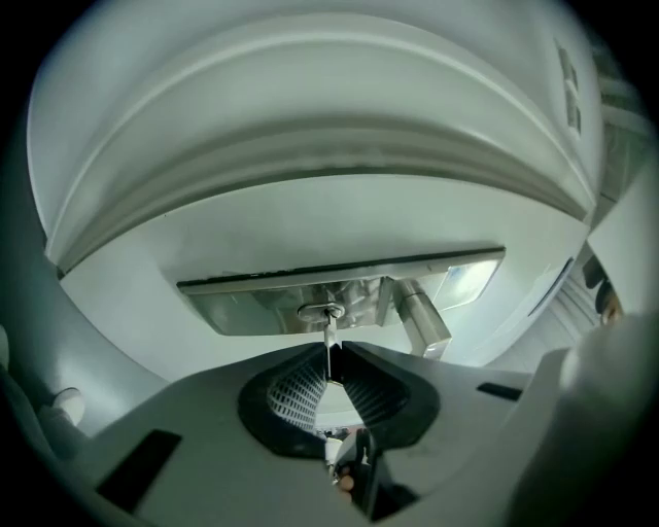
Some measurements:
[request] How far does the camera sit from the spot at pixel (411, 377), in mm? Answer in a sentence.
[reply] Along the camera's viewing axis, the spot at pixel (411, 377) is 53 mm out.
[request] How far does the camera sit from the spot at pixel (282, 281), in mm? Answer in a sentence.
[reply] Along the camera's viewing axis, the spot at pixel (282, 281) is 128 mm out.
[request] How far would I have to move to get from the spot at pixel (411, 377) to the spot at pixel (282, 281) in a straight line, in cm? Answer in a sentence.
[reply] Between the spot at pixel (411, 377) and the spot at pixel (282, 281), the distance is 11.1 cm.
